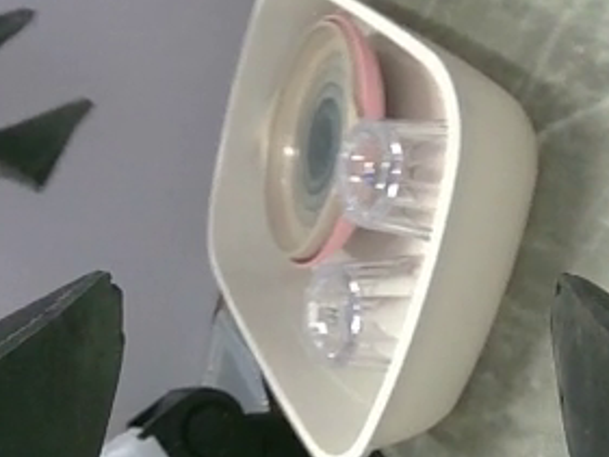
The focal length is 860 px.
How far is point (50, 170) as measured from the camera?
65.6 centimetres

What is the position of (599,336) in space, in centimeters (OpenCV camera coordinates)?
(4.1, 1.5, 11.7)

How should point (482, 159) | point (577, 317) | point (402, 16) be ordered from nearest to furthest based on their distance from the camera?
point (577, 317)
point (482, 159)
point (402, 16)

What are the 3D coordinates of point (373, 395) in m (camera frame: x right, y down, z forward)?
(0.048, 0.114, 0.590)

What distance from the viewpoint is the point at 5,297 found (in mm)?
871

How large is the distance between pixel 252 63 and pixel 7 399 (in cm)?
65.4

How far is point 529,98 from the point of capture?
1.662ft

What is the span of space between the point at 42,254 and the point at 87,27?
23.1 centimetres

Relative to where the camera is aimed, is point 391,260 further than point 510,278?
Yes

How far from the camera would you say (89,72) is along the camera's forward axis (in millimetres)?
816

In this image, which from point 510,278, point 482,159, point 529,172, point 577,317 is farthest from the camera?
point 510,278

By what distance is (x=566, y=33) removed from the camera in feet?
1.575

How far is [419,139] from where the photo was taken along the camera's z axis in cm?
48.9

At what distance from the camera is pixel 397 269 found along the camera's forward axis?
53.6 cm

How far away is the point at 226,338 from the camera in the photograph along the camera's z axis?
936 millimetres

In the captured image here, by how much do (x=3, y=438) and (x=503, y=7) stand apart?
490 mm

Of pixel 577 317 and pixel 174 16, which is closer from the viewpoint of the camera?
pixel 577 317

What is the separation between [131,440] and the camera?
624mm

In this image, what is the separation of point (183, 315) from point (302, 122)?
12.96 inches

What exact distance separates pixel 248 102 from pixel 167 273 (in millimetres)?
255

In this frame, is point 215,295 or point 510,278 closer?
point 510,278

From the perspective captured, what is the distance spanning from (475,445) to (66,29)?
0.525m

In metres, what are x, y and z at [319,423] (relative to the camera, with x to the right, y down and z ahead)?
(0.011, 0.130, 0.578)
